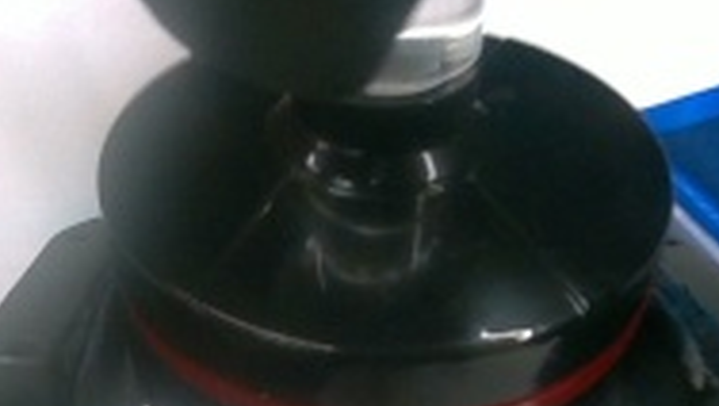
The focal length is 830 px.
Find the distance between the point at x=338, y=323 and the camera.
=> 6.8 cm, roughly.
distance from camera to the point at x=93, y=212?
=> That's 20.1 cm.
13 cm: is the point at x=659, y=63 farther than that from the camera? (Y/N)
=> Y
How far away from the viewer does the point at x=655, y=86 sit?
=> It's roughly 25.4 cm from the lens.
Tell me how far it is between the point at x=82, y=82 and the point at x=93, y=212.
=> Somewhere around 5.3 cm.
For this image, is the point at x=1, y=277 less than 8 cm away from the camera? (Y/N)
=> N
